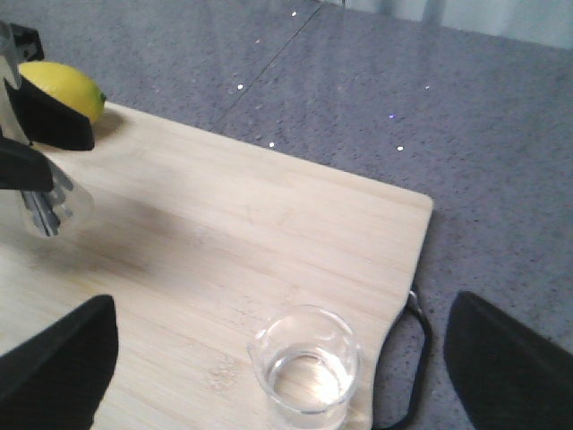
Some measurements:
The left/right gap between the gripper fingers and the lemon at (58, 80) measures 7.0 inches to the left.
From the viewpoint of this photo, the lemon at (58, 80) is 13.5 inches away.
